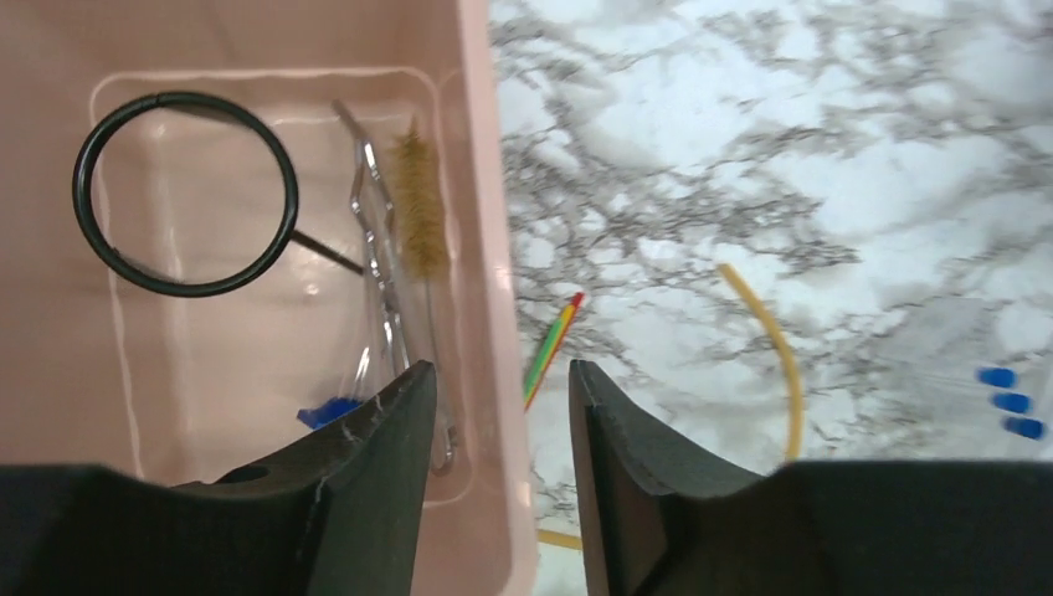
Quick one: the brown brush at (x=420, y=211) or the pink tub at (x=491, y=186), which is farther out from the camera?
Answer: brown brush
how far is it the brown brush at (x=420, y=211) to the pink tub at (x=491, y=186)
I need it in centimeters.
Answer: 11.1
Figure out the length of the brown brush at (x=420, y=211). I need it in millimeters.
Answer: 87
